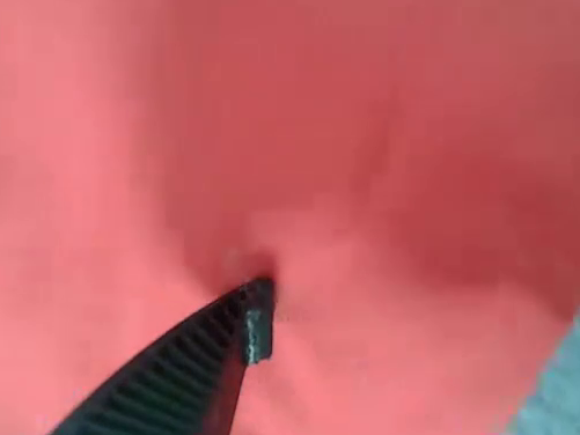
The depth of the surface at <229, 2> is 4 in.
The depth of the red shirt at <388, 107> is 5 in.
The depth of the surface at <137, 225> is 5 in.
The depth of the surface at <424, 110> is 4 in.
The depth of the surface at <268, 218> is 5 in.
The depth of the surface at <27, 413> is 6 in.
